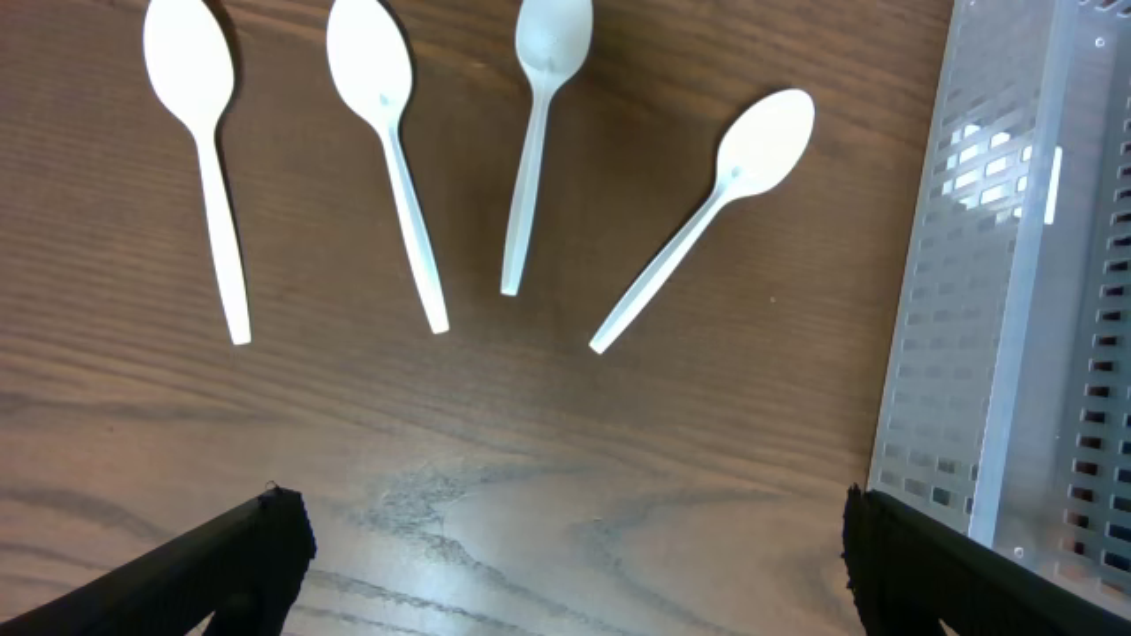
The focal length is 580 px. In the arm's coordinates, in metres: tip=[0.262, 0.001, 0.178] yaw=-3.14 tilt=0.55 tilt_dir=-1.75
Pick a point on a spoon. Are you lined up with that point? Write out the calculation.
Spoon: pixel (764, 143)
Going straight down, the gripper lands at: (524, 420)
Offset right in the picture ≈ 0.120 m
Offset up in the picture ≈ 0.142 m
Picture right, in the arm's axes = (cos(yaw), sin(yaw)) = (cos(-3.14), sin(-3.14)) = (-1.000, -0.002)
Picture up, in the arm's axes = (-sin(yaw), cos(yaw)) = (0.002, -1.000)
Move = offset right * picture right + offset up * picture up = 0.120 * (-1.000, -0.002) + 0.142 * (0.002, -1.000) = (-0.120, -0.142) m
Goal = tip + move = (0.262, 0.001) + (-0.120, -0.142) = (0.142, -0.141) m
Distance to move = sqrt((-0.120)^2 + (-0.142)^2) = 0.186 m
Lined up (within 0.02 m)? 0.186 >= 0.02, so no
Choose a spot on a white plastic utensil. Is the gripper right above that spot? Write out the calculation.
White plastic utensil: pixel (366, 50)
Going straight down, the gripper lands at: (524, 420)
Offset right in the picture ≈ -0.081 m
Offset up in the picture ≈ 0.179 m
Picture right, in the arm's axes = (cos(yaw), sin(yaw)) = (cos(-3.14), sin(-3.14)) = (-1.000, -0.002)
Picture up, in the arm's axes = (-sin(yaw), cos(yaw)) = (0.002, -1.000)
Move = offset right * picture right + offset up * picture up = -0.081 * (-1.000, -0.002) + 0.179 * (0.002, -1.000) = (0.081, -0.179) m
Goal = tip + move = (0.262, 0.001) + (0.081, -0.179) = (0.343, -0.178) m
Distance to move = sqrt(0.081^2 + (-0.179)^2) = 0.196 m
Lined up (within 0.02 m)? 0.196 >= 0.02, so no
